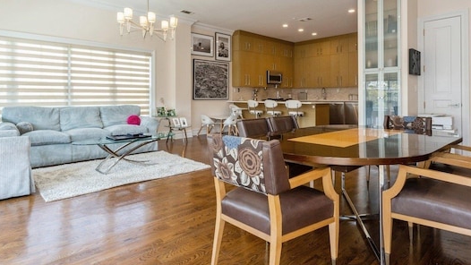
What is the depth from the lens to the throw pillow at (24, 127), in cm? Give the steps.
Edges: (18, 130), (32, 124)
Physical span across the line of sight ≈ 23.4 cm
Span in pixels = √((32 − 18)² + (130 − 124)²) = 15 px
Focal length ≈ 290 px
Depth = focal length × physical span / span in pixels = 290 × 23.4 / 15 = 452.4 cm
